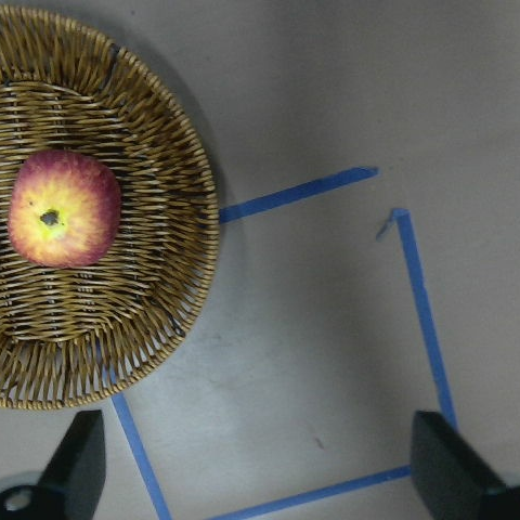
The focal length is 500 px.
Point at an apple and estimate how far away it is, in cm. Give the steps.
Location: (64, 217)
Edges: (55, 266), (74, 153)
Size in pixels = sqrt((74 - 55)^2 + (266 - 153)^2) = 115 px
Physical size ≈ 6.6 cm
Depth = focal length * physical size / size in pixels = 500 * 6.6 / 115 = 28.7 cm
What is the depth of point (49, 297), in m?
0.354
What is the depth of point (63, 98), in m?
0.326
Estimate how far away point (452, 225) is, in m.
0.354
